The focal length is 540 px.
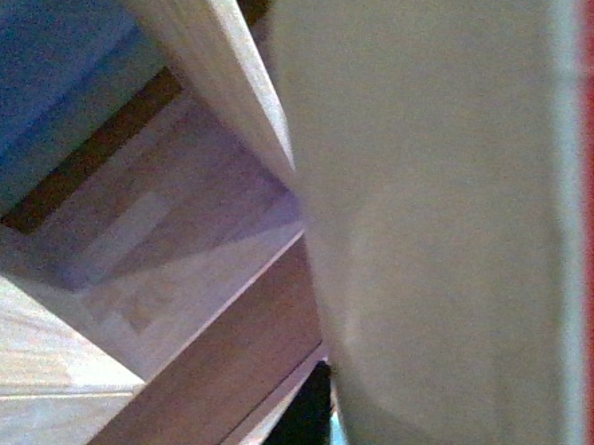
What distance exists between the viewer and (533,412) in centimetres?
6.0

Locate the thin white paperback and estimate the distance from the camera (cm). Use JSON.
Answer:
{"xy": [442, 263], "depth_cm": 7.1}

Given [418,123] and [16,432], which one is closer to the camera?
[418,123]

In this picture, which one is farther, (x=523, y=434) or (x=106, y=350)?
(x=106, y=350)

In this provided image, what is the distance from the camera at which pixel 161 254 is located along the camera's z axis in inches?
28.87

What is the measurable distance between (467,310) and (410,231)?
0.56 inches

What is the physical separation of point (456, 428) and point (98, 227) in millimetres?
765

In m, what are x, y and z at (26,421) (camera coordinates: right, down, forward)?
(-0.266, 0.196, 0.518)

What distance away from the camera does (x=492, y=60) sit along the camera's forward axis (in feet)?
0.21

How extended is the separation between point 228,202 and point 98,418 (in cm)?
32.0

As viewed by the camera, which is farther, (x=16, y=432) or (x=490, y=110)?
(x=16, y=432)

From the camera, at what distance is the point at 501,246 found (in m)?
0.06

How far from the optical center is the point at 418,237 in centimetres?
7.4

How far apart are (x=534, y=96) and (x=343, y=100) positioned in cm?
3.5

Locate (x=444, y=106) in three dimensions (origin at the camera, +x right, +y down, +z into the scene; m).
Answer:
(0.019, -0.015, 0.070)

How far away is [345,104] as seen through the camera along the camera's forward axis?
0.09m

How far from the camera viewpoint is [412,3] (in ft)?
0.24

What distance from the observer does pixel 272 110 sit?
45.5 centimetres
